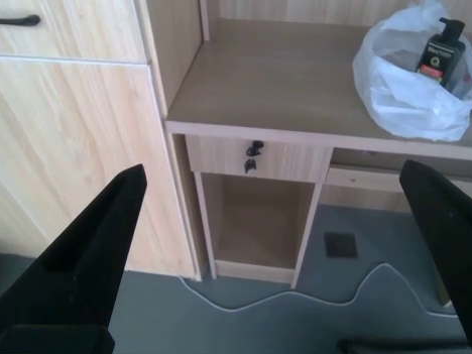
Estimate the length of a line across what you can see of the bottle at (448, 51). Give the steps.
True size ≈ 6.8 cm
Endpoints: (427, 41), (460, 57)
Size in the image = √((460 - 427)² + (57 - 41)²) = 37 px
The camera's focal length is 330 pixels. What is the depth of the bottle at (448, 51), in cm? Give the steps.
Depth = focal length · true size / size in the image = 330 · 6.8 / 37 = 60.6 cm
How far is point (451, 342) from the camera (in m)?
1.024
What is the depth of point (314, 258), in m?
1.173
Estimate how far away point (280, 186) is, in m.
1.223
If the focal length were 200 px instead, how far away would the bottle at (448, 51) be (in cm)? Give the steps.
Depth = focal length · true size / size in the image = 200 · 6.8 / 37 = 36.8 cm
